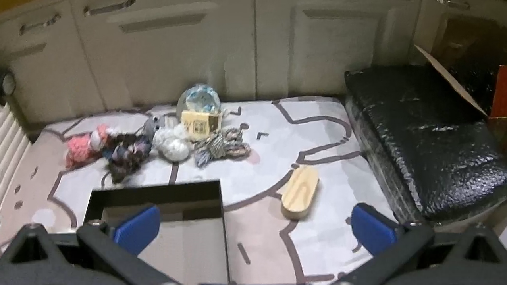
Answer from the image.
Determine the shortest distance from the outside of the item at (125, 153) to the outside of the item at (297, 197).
243 mm.

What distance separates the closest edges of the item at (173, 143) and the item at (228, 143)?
15 mm.

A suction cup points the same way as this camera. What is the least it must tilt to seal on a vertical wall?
45 degrees.

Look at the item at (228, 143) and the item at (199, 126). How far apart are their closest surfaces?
19 mm.

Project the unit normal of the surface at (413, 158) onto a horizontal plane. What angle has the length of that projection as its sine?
8 degrees.

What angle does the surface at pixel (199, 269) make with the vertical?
89 degrees.

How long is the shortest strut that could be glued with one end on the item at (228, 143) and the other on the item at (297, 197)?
96 mm.

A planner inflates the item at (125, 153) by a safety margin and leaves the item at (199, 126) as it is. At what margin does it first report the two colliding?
48 mm.

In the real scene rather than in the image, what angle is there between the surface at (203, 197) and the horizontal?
86 degrees.

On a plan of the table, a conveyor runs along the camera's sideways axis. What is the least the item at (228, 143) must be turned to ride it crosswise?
73 degrees.

